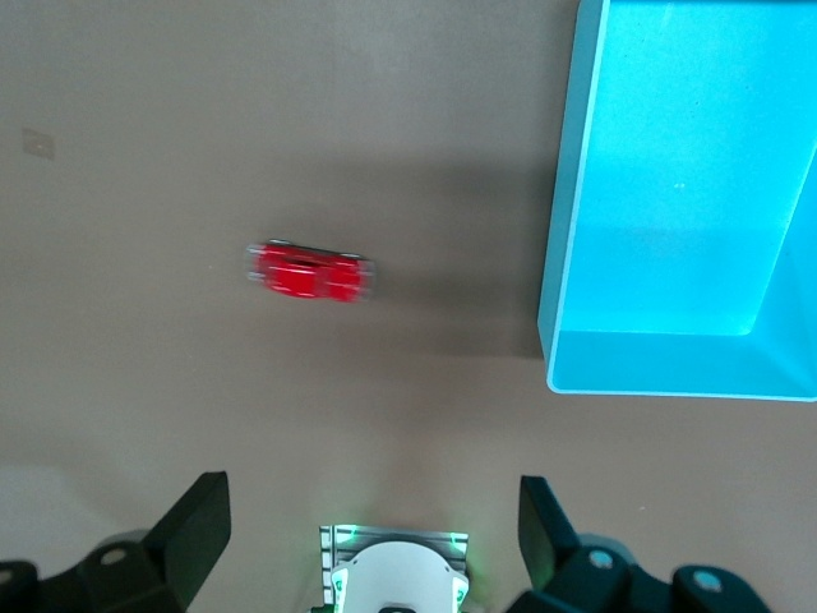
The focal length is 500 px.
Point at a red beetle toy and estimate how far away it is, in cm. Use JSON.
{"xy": [290, 268], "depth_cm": 47.1}
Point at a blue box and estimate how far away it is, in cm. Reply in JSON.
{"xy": [679, 287], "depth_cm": 49.0}
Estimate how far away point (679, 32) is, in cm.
39.7
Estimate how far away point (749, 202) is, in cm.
45.2
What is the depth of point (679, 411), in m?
0.551
